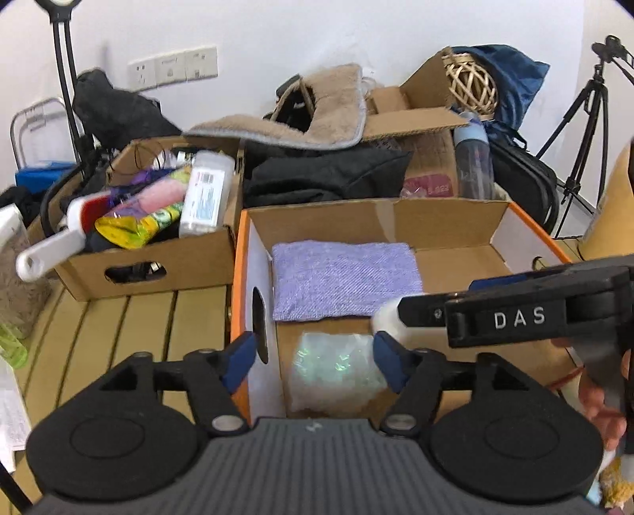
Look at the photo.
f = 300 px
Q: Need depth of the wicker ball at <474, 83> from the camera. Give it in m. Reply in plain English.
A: Along the camera's viewing axis, the wicker ball at <474, 83> is 0.578 meters out.
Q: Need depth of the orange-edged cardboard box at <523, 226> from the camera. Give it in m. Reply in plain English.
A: Along the camera's viewing axis, the orange-edged cardboard box at <523, 226> is 0.289 meters out.
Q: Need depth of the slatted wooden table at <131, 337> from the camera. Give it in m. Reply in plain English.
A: Along the camera's viewing axis, the slatted wooden table at <131, 337> is 0.236 meters out.
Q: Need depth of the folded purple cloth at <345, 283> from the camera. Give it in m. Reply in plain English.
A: Along the camera's viewing axis, the folded purple cloth at <345, 283> is 0.258 meters out.
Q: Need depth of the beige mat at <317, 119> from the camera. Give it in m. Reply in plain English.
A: Along the camera's viewing axis, the beige mat at <317, 119> is 0.426 meters out.
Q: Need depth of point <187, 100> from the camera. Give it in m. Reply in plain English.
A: Along the camera's viewing axis, point <187, 100> is 0.641 meters out.
